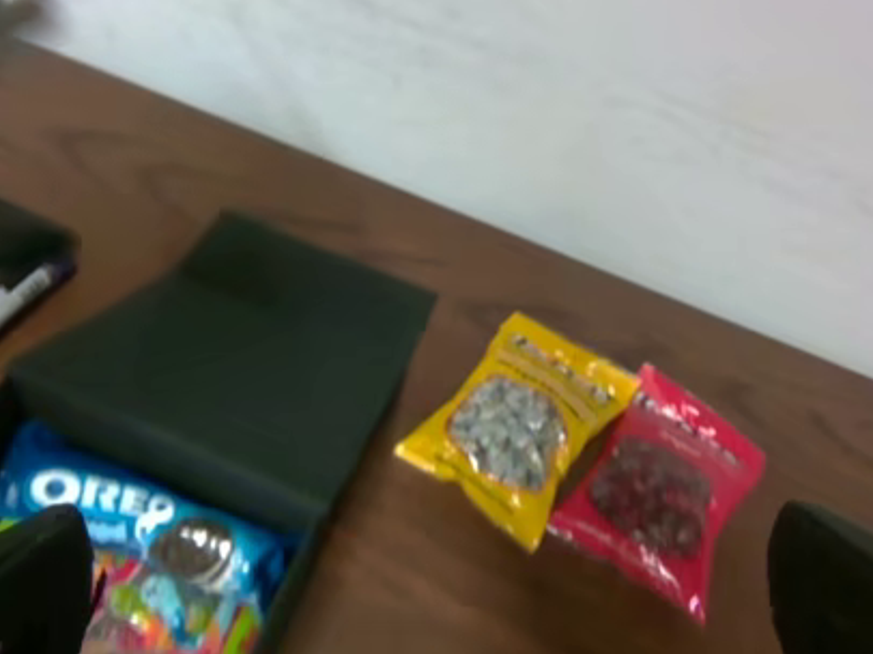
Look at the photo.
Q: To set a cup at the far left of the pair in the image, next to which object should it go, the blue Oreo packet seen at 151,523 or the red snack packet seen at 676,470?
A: The blue Oreo packet
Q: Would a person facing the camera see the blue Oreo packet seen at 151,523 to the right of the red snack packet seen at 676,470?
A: Yes
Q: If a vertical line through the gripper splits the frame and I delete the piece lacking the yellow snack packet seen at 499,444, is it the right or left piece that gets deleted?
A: Left
